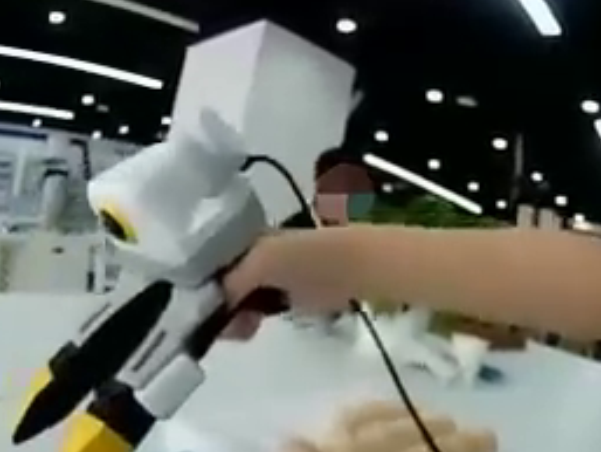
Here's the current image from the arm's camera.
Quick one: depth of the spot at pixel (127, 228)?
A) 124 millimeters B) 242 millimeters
B
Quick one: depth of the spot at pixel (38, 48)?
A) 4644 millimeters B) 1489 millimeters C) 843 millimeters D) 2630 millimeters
A
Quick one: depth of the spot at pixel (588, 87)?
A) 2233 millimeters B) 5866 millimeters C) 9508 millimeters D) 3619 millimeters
D
